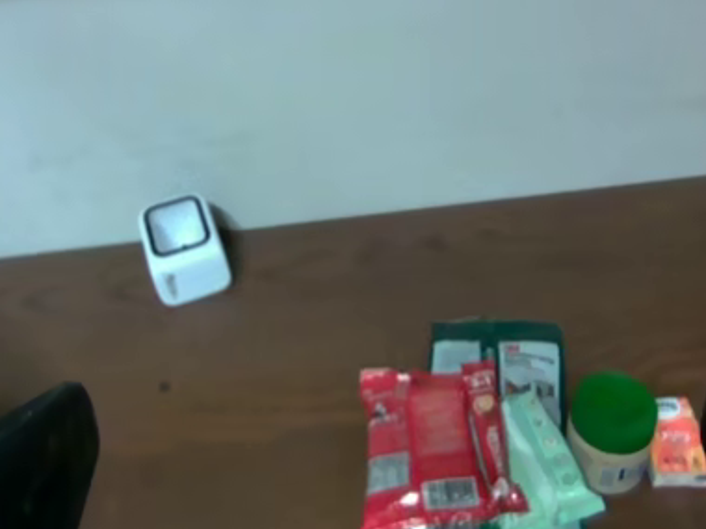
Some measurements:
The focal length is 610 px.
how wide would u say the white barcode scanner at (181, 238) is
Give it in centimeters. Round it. approx. 9 centimeters
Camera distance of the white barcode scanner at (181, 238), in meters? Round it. approx. 0.75 meters
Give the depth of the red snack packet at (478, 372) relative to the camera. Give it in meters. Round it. approx. 0.57 meters
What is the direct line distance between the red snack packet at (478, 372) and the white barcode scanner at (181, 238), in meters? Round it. approx. 0.40 meters
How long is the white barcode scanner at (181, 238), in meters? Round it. approx. 0.13 meters
